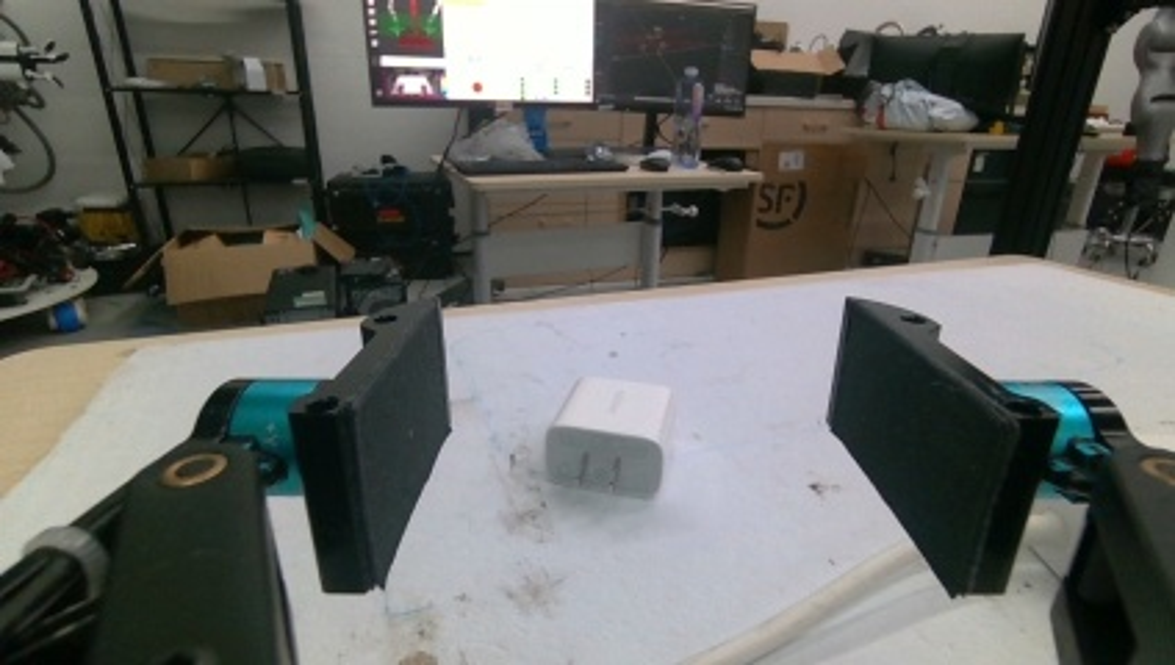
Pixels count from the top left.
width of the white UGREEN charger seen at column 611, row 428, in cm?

Around 4.5 cm.

